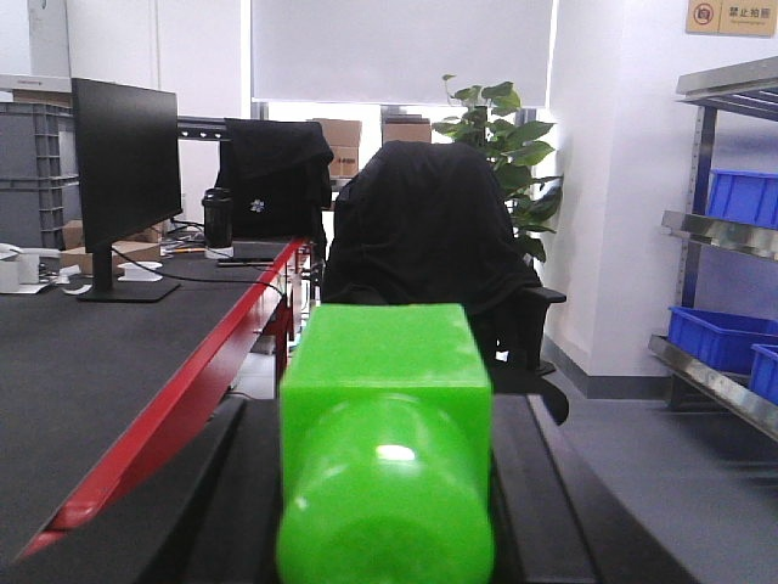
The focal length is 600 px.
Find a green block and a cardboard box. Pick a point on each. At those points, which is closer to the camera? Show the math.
Green block: at (387, 388), depth ≈ 8.3 cm
Cardboard box: at (139, 250), depth ≈ 167.5 cm
Compare the depths: 8.3 < 167.5
Closer to the camera: green block
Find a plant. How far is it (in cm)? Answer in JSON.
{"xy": [512, 146], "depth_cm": 295.3}
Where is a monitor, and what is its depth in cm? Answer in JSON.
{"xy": [125, 127], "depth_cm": 123.2}
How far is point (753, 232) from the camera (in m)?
1.938
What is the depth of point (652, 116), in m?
2.479
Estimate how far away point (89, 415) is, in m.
0.774
